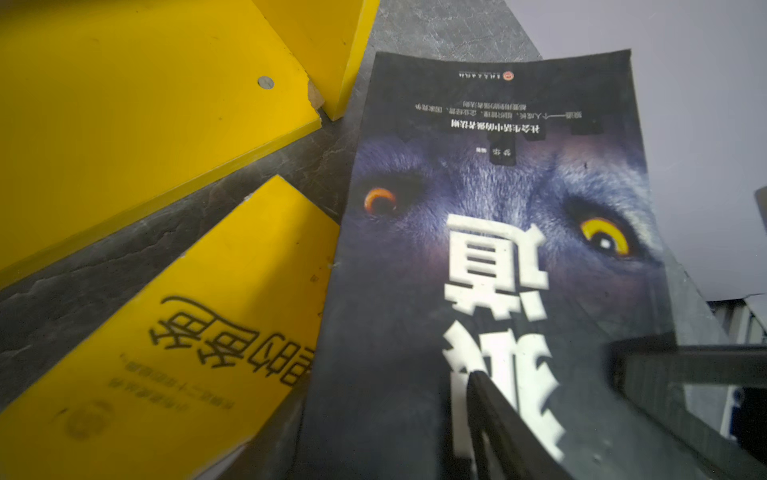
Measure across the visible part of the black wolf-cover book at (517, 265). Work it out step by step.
Real size ≈ 12.4 cm
Edge pixels: (334, 265), (662, 265)
Size in pixels = 662 - 334 = 328 px
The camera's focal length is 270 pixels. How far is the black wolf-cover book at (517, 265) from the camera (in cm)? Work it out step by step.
Depth = focal length × real size / size in pixels = 270 × 12.4 / 328 = 10.2 cm
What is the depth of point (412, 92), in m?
0.13
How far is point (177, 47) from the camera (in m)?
0.17
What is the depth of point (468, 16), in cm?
32.1
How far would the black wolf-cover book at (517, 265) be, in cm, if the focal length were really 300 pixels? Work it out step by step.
Depth = focal length × real size / size in pixels = 300 × 12.4 / 328 = 11.3 cm
